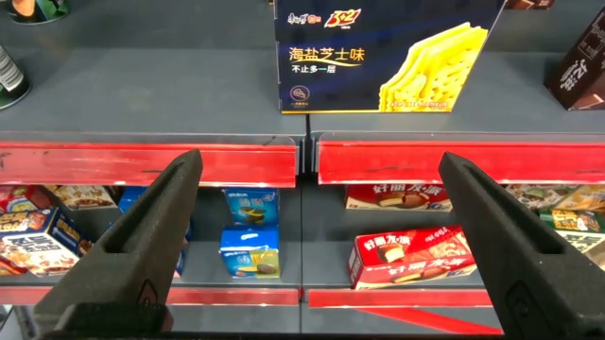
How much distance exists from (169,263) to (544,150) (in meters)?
0.301

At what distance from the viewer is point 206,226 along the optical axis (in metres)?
0.673

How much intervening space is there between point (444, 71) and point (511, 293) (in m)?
0.209

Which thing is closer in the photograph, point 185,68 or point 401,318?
point 185,68

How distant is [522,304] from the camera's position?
7.5cm

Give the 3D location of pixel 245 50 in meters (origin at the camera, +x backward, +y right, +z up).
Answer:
(-0.349, -0.063, 0.135)

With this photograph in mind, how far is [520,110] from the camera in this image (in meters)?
0.281

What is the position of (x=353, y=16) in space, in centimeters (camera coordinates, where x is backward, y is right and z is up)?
(-21.1, 3.6, 10.5)

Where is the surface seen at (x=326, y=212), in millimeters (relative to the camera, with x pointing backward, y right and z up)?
(-688, 58, -98)

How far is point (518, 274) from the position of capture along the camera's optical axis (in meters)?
0.077

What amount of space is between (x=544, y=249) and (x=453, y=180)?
40 millimetres

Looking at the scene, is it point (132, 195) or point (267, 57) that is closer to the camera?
point (267, 57)

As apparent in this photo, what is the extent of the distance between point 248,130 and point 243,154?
0.022 metres

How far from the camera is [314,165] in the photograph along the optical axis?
27.6cm

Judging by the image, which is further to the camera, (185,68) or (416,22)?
(185,68)

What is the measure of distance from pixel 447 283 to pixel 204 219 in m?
0.513

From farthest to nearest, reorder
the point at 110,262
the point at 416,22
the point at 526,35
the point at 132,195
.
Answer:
the point at 132,195 → the point at 526,35 → the point at 416,22 → the point at 110,262

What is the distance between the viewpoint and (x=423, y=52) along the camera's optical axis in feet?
0.764

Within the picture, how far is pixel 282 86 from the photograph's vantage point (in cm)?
25.6

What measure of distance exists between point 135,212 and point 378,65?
21.1 cm

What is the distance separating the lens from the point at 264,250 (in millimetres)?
508

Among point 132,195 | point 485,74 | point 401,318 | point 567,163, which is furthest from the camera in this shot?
point 401,318

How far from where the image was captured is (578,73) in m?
0.268
